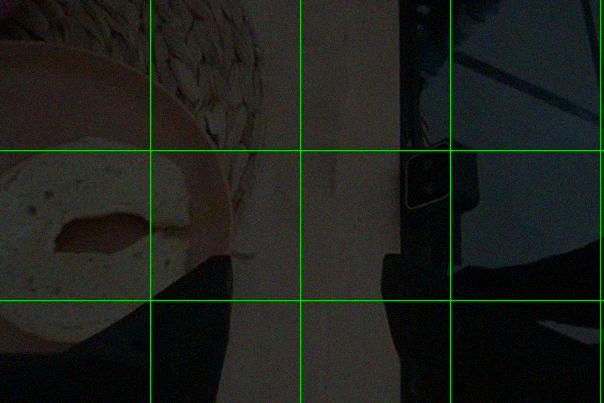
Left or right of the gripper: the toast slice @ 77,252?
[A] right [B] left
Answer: B
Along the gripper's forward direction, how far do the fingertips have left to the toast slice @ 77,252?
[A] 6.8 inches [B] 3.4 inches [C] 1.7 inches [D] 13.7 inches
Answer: B
